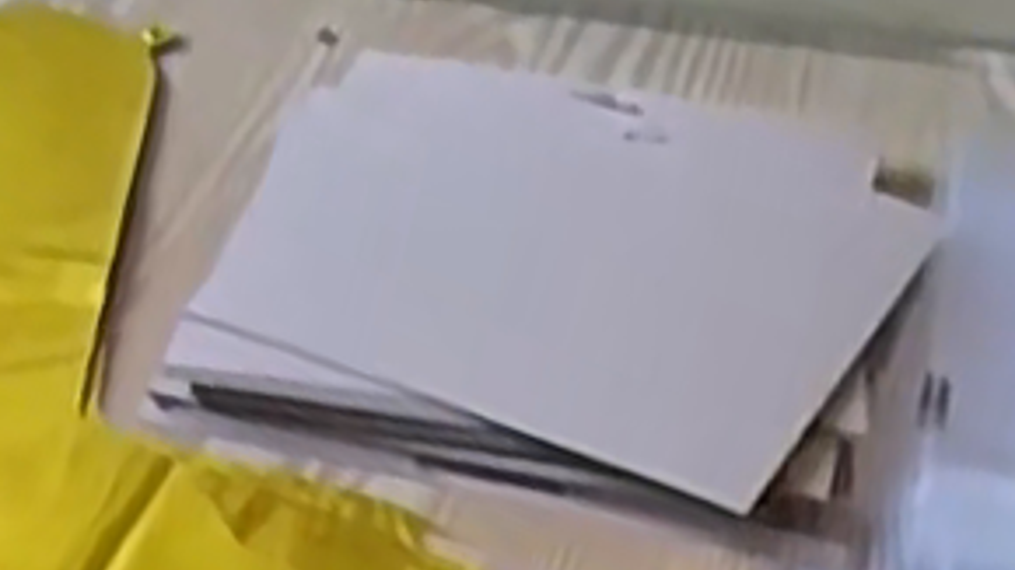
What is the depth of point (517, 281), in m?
0.631
